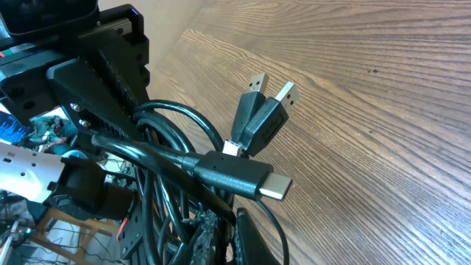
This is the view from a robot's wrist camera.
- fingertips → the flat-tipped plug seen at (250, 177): 18 mm
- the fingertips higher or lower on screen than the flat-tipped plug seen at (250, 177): lower
